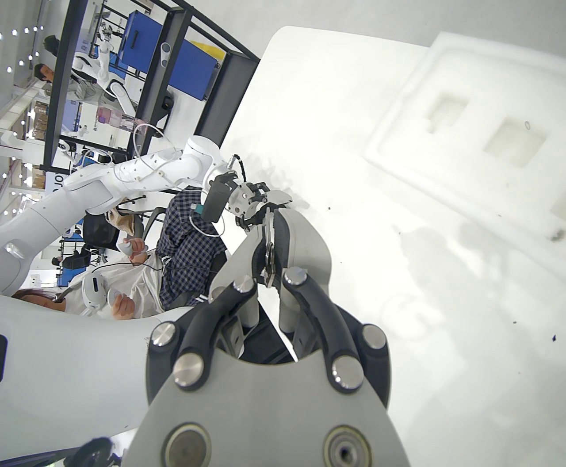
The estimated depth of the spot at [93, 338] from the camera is 36.4 cm.
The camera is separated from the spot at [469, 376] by 25.9 cm.
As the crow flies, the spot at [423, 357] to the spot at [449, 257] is 15.4 cm.
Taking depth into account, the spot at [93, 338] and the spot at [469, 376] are 60.4 cm apart.
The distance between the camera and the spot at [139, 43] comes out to 150.1 cm.
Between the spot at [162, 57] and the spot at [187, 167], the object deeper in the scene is the spot at [162, 57].
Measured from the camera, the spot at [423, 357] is 29.9 cm away.
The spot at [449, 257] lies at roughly 28.9 cm from the camera.
